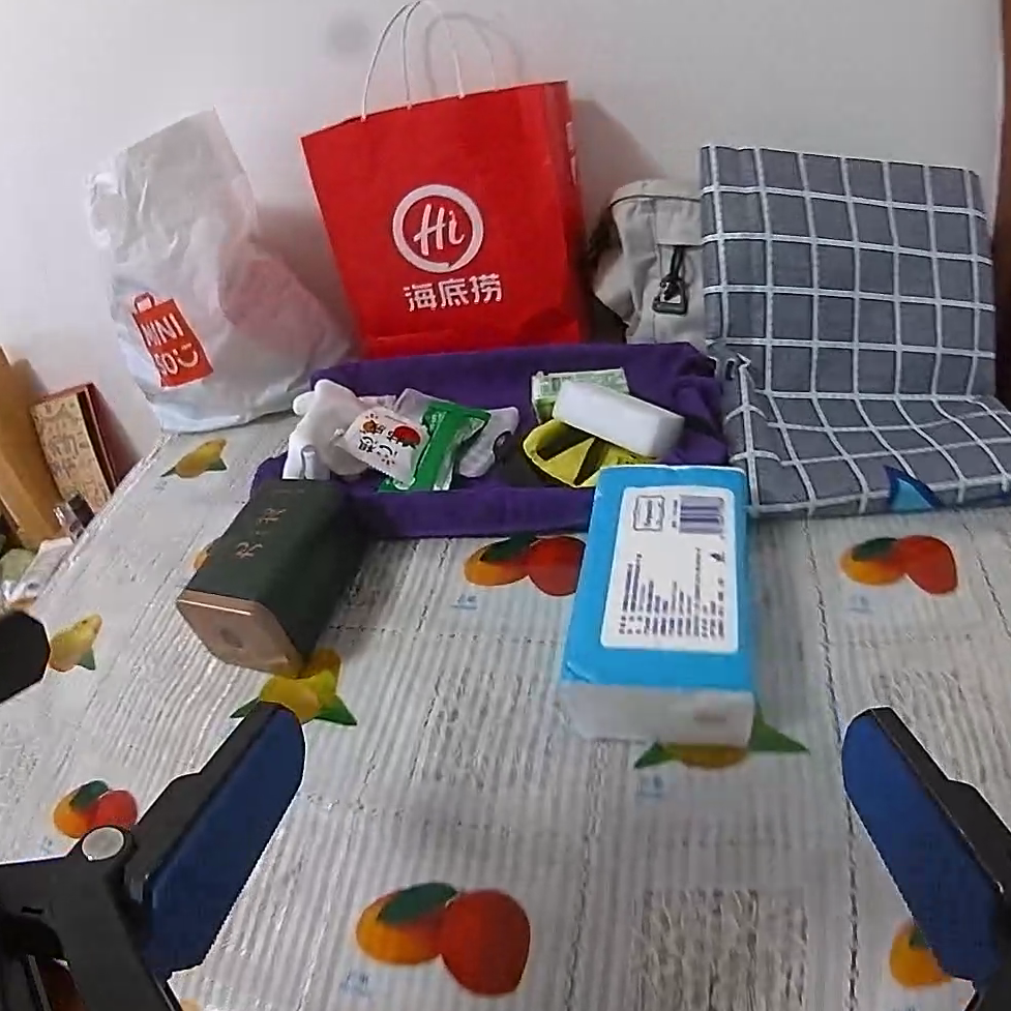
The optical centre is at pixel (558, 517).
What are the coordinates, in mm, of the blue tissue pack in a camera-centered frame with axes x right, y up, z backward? 37, -59, -287
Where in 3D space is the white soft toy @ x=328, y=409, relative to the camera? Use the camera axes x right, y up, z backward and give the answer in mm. -194, 93, -471
